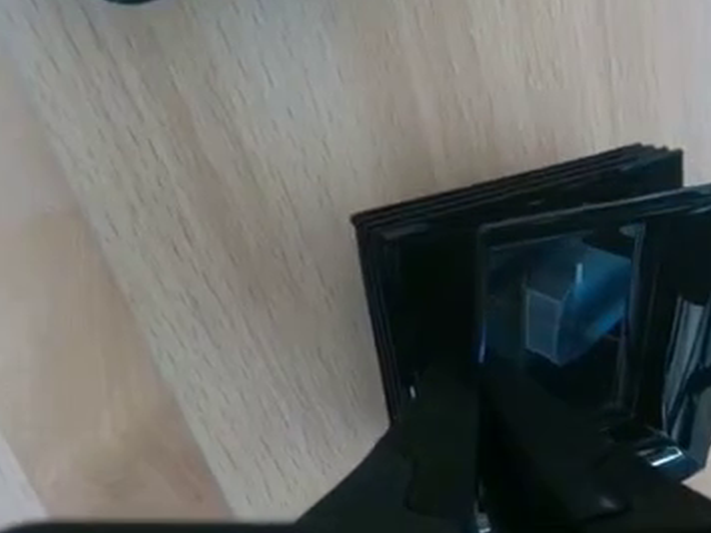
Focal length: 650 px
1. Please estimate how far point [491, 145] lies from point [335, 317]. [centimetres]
~6 centimetres
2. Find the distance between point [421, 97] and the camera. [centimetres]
Maybe 16 centimetres.
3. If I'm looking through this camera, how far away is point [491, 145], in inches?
That's 7 inches.
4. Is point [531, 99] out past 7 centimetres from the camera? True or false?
True.
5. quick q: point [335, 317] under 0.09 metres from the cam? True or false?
False.
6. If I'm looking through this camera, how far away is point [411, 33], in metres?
Somewhere near 0.15 metres.
